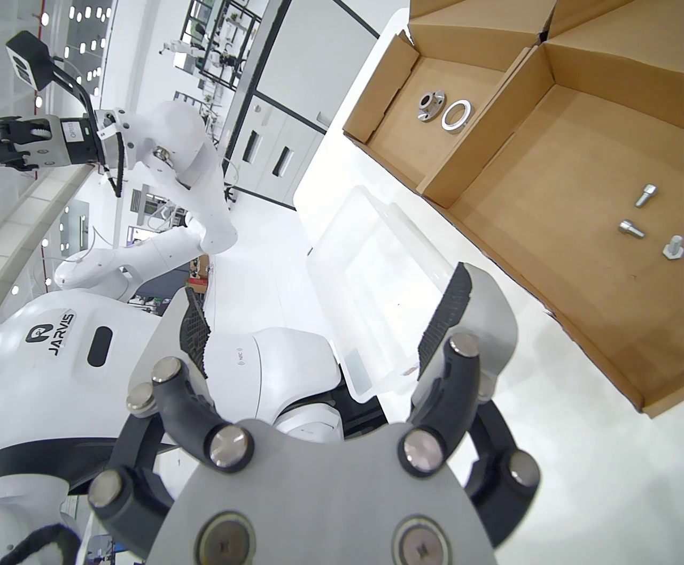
- How far off is point <457, 386> from the flanged hub at <430, 106> in cm? Digits only.
= 51.9
- How far off is the thin flat washer at <456, 114> from point <125, 17> in cm? Digits only.
= 620.1
- How far off is point <507, 193> from point <496, 454> in cm? Digits only.
= 35.4
- How far off is point <551, 298> from point <326, 142> in cm? Digits only.
= 72.5
- Checking: how far is the thin flat washer at <456, 114> from my camera right now in cm? Digits only.
= 40.9
- What's the camera's distance to point <551, 298> in cm? Digits only.
= 26.1
